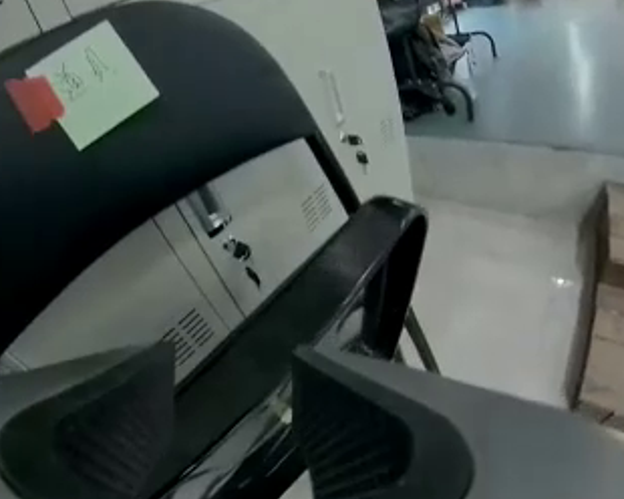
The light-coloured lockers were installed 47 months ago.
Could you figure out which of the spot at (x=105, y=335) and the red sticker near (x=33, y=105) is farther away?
the spot at (x=105, y=335)

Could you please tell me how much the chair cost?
Sorry, the photo can't tell.

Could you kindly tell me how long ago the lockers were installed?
The lockers were installed 47 months ago.

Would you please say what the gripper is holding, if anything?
The gripper's fingers are open near the black chair, and it does not appear to be holding anything.

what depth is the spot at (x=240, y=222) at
38.2 cm

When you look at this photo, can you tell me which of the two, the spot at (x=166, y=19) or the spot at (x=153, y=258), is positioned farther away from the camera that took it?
the spot at (x=153, y=258)

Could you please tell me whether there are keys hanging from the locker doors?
Yes, there are.

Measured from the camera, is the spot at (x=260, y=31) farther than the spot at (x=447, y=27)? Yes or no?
no

